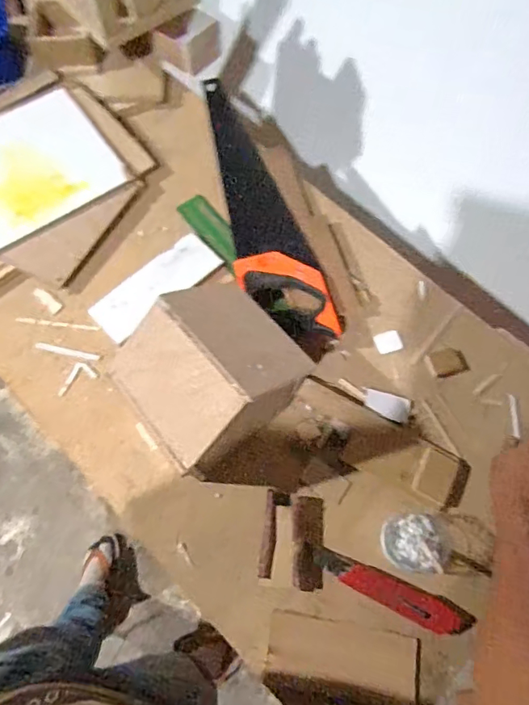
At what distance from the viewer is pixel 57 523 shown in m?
1.353

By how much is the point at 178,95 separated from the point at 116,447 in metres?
0.601

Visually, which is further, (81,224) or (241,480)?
(81,224)

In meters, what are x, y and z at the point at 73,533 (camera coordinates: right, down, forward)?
(-0.516, 0.487, 1.342)

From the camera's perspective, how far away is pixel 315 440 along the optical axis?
0.646 m

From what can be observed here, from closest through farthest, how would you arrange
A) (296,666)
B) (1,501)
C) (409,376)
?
(296,666) → (409,376) → (1,501)

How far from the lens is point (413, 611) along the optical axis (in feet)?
1.878

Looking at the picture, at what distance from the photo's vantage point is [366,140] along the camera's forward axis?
1092 mm

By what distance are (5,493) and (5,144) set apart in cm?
103.0

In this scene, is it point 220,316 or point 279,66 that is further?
point 279,66

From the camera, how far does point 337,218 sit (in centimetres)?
77.5

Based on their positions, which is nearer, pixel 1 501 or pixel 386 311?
pixel 386 311

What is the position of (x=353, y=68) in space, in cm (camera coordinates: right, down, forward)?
(18.5, -59.3, 104.3)

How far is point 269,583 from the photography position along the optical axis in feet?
1.856

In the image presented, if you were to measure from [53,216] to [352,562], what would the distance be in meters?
0.612

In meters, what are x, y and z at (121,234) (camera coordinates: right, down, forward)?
(-0.209, -0.172, 0.730)

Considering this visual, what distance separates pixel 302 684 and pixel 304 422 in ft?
0.950

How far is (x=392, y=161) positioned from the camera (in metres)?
1.090

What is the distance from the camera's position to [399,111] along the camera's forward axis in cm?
104.9

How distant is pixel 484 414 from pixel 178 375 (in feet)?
1.410

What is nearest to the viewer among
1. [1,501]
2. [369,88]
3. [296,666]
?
[296,666]

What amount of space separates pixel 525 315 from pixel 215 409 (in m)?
0.805

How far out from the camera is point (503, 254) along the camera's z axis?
1035 millimetres
